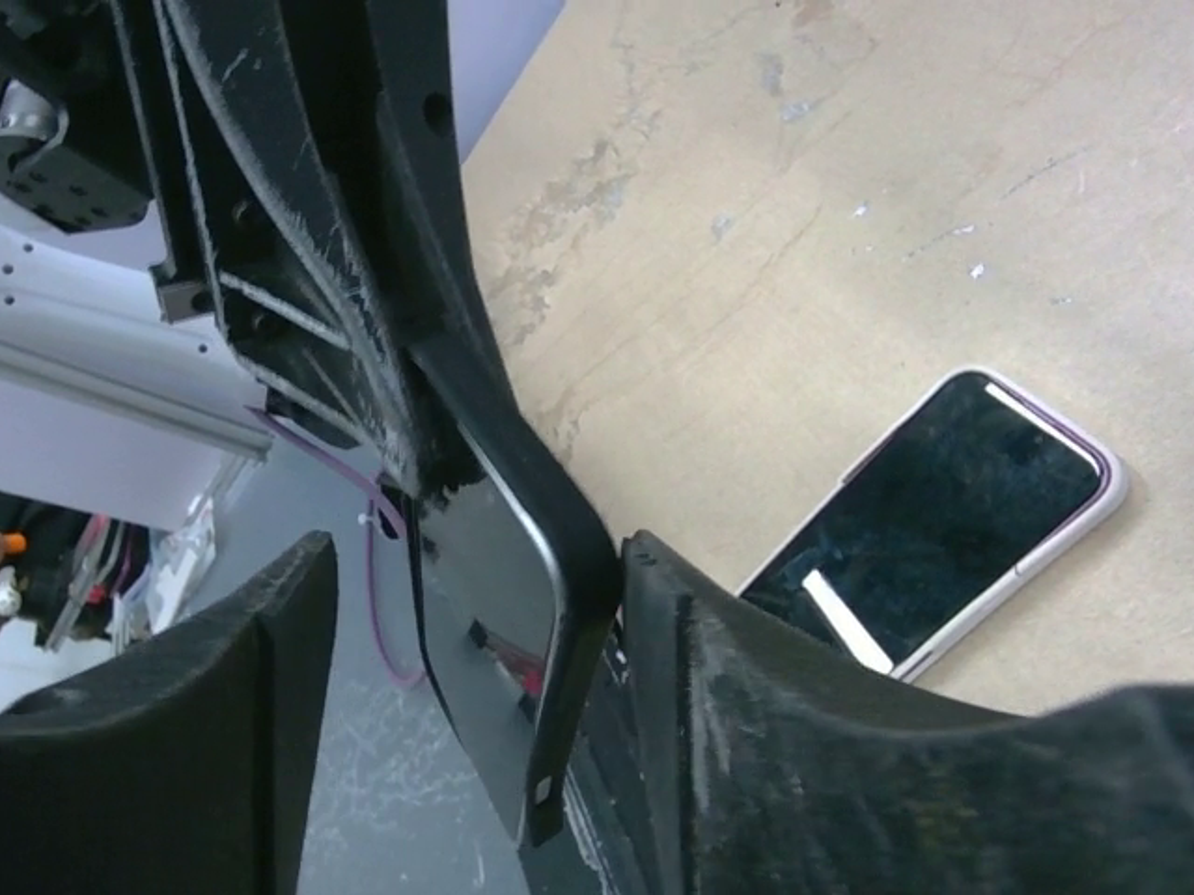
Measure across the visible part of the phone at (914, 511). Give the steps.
Real size ~ 7.5 cm
Edge pixels: (863, 460), (1004, 601)
Apparent size = sqrt((1004 - 863)**2 + (601 - 460)**2) = 199 px
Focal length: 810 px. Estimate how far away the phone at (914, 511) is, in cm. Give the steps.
Depth = focal length * real size / apparent size = 810 * 7.5 / 199 = 30.5 cm
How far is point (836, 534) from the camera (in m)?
0.330
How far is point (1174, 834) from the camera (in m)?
0.034
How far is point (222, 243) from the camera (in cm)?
19.5
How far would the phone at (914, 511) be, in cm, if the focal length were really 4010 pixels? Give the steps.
Depth = focal length * real size / apparent size = 4010 * 7.5 / 199 = 151.1 cm
